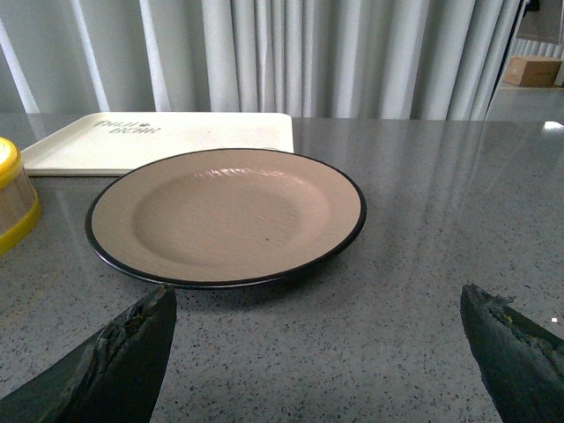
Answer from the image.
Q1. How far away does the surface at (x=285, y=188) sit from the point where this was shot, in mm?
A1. ~362 millimetres

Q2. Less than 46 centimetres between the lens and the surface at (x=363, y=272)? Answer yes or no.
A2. yes

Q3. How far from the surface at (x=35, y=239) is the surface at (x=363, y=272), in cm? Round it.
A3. ~31 centimetres

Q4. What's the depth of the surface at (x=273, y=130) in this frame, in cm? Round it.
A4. ~63 centimetres

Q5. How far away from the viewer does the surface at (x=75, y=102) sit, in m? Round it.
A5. ~0.76 metres

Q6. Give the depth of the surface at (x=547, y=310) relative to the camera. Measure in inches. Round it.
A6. ~10 inches

